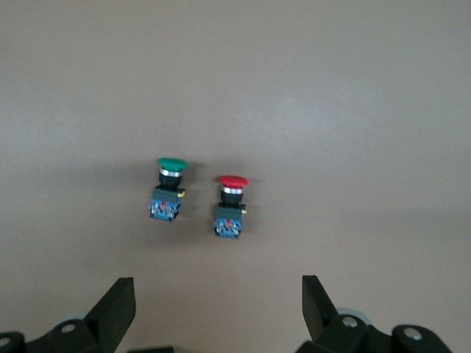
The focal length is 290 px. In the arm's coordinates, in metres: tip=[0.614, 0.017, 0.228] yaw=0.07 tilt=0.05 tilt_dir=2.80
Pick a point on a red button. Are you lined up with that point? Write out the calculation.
Red button: at (230, 206)
Where the gripper would land: (235, 209)
Gap right in the image ≈ -0.006 m
Gap up in the image ≈ 0.002 m
Image right, in the arm's axes = (cos(yaw), sin(yaw)) = (cos(0.07), sin(0.07)) = (0.998, 0.070)
Image up, in the arm's axes = (-sin(yaw), cos(yaw)) = (-0.070, 0.998)
Move = gap right × image right + gap up × image up = -0.006 × (0.998, 0.070) + 0.002 × (-0.070, 0.998) = (-0.006, 0.002) m
Target = tip + move = (0.614, 0.017) + (-0.006, 0.002) = (0.608, 0.019) m
Length of the move = √((-0.006)² + 0.002²) = 0.006 m
Lined up (within 0.02 m)? 0.006 < 0.02, so yes
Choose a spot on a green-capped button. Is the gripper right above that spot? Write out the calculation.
Green-capped button: at (168, 190)
Where the gripper would land: (235, 209)
Gap right in the image ≈ -0.086 m
Gap up in the image ≈ 0.024 m
Image right, in the arm's axes = (cos(yaw), sin(yaw)) = (cos(0.07), sin(0.07)) = (0.998, 0.070)
Image up, in the arm's axes = (-sin(yaw), cos(yaw)) = (-0.070, 0.998)
Move = gap right × image right + gap up × image up = -0.086 × (0.998, 0.070) + 0.024 × (-0.070, 0.998) = (-0.088, 0.018) m
Target = tip + move = (0.614, 0.017) + (-0.088, 0.018) = (0.526, 0.035) m
Length of the move = √((-0.088)² + 0.018²) = 0.090 m
Lined up (within 0.02 m)? 0.090 ≥ 0.02, so no
